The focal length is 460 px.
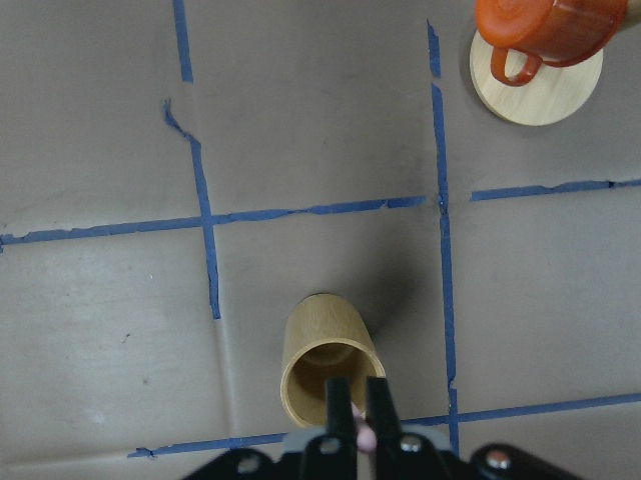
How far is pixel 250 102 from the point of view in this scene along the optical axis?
44.4 centimetres

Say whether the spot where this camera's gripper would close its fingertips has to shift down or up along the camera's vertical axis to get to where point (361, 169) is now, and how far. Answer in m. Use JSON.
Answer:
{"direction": "up", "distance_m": 0.127}

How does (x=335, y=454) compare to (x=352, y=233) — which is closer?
(x=335, y=454)

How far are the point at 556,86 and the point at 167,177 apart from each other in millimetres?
385

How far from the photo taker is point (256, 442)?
0.494 metres

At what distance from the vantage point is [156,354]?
0.475 meters

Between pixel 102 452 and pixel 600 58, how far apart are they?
642mm

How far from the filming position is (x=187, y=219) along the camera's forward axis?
0.457 meters

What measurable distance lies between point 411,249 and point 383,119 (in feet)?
0.436

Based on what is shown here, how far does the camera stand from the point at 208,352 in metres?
0.477

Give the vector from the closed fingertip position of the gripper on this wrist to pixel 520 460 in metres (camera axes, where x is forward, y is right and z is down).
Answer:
(-0.055, 0.033, -0.009)

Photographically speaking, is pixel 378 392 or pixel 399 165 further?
pixel 399 165

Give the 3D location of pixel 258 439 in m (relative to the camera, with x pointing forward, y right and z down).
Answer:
(0.493, -0.072, 0.217)

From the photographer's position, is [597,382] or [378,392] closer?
[378,392]

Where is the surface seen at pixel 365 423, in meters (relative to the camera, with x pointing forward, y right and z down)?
(0.146, 0.012, 0.059)

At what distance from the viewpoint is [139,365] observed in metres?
0.476

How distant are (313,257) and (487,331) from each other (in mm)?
200

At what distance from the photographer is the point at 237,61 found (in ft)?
1.436

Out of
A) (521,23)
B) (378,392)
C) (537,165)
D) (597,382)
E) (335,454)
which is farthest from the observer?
(597,382)

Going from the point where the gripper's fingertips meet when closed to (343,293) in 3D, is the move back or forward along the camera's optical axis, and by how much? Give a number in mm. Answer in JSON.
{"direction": "forward", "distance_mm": 315}

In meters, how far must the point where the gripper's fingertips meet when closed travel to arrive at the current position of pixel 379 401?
0.023

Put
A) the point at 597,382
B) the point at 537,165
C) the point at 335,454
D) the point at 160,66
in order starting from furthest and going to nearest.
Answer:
the point at 597,382
the point at 537,165
the point at 160,66
the point at 335,454

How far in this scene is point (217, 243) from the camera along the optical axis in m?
0.461

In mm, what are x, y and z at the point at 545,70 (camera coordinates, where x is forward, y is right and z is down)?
(441, 209, -159)

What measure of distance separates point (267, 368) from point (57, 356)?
21.4 centimetres

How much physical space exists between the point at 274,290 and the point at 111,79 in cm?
25.5

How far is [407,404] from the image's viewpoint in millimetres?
495
